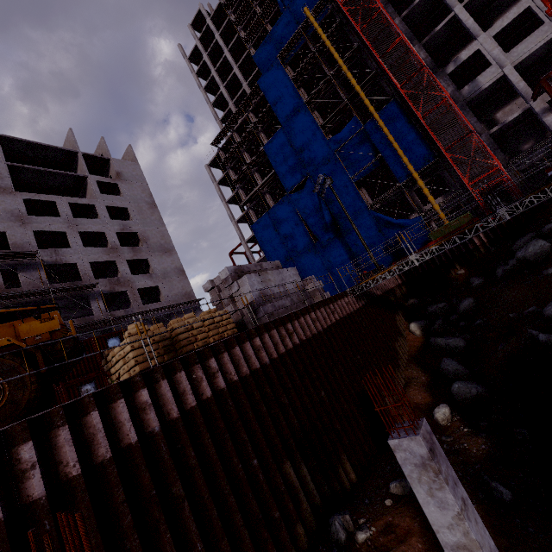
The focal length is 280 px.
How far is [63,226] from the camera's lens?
30.4 meters

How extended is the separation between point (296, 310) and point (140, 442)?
742 cm

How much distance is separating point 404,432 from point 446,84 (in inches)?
1376

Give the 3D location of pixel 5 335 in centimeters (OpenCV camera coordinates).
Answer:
(-712, 158, 727)

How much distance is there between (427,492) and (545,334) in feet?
37.5

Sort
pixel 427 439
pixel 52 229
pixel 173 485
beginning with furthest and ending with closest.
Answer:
pixel 52 229
pixel 173 485
pixel 427 439

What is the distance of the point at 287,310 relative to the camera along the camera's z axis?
1252 centimetres

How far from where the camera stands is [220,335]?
9695 mm

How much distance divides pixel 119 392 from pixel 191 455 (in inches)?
85.1

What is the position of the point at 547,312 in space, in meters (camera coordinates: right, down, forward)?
(11.72, 1.58, 11.93)

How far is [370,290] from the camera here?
63.6 feet

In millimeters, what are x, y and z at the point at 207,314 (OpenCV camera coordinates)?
(-2510, 1405, 10102)

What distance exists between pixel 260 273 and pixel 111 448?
8.27m

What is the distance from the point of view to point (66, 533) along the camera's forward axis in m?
1.73

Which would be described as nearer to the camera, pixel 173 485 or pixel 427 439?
pixel 427 439

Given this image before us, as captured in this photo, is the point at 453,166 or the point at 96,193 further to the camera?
the point at 96,193

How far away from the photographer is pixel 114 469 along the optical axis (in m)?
5.18

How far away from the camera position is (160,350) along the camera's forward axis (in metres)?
8.05

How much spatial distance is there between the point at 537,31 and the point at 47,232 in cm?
5054

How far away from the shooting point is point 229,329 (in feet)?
33.6

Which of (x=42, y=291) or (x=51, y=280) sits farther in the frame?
(x=51, y=280)

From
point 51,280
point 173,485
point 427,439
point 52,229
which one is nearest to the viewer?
point 427,439

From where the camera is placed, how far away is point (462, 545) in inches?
179
